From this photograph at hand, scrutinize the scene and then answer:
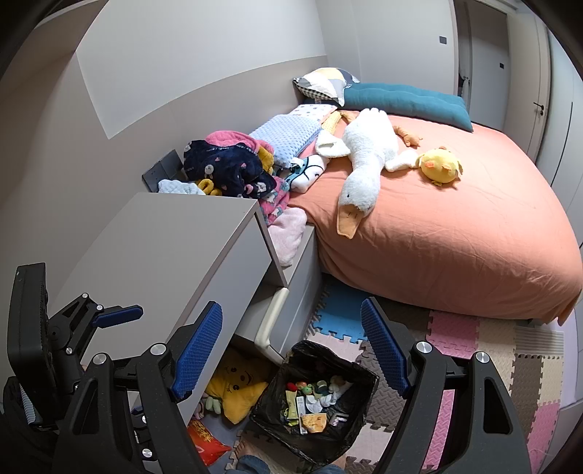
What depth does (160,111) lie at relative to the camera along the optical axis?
58.4cm

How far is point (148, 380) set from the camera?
5.6 centimetres

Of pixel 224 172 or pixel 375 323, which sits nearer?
pixel 375 323

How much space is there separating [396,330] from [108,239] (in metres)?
0.669

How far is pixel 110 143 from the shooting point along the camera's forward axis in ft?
1.499

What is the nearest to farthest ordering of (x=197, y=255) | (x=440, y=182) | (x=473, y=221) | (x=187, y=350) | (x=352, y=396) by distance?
(x=187, y=350)
(x=197, y=255)
(x=473, y=221)
(x=352, y=396)
(x=440, y=182)

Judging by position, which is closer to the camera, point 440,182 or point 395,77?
point 440,182

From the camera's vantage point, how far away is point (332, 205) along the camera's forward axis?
0.785 metres

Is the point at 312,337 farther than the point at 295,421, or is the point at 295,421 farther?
the point at 312,337

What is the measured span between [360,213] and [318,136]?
49.0cm

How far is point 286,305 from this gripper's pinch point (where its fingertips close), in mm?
583

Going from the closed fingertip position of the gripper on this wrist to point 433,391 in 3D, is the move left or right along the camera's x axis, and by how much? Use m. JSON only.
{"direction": "right", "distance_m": 0.047}

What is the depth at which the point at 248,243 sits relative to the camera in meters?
0.430

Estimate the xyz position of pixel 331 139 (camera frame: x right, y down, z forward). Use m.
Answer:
(0.188, -0.486, 0.939)

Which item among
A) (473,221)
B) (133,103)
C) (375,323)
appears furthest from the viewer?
(473,221)

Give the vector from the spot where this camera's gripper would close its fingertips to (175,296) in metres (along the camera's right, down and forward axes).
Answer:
(-0.178, 0.043, 0.177)

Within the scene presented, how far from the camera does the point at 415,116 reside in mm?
1281

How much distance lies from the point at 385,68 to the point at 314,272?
240.7 centimetres

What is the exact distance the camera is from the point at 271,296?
63.7cm

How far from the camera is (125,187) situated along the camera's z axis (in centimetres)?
55.7

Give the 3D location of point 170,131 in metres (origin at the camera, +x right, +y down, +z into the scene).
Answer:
(-0.438, -0.413, 0.652)

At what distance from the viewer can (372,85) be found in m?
1.415

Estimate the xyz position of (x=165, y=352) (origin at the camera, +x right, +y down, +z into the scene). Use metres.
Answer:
(-0.049, 0.042, 0.071)

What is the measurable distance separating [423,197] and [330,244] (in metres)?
0.417

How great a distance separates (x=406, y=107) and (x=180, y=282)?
1.763 metres

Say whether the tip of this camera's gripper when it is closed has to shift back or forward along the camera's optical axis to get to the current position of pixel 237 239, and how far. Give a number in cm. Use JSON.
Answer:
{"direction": "forward", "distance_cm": 26.2}

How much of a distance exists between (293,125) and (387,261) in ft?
2.442
